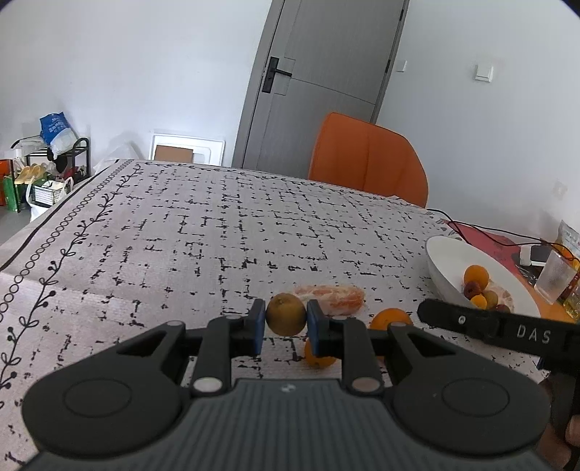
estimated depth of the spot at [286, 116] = 154.1 cm
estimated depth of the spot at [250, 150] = 161.2 cm
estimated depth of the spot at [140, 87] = 124.7 cm
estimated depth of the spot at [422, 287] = 28.9 cm
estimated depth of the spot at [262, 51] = 128.6 cm
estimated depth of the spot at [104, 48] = 102.4 cm
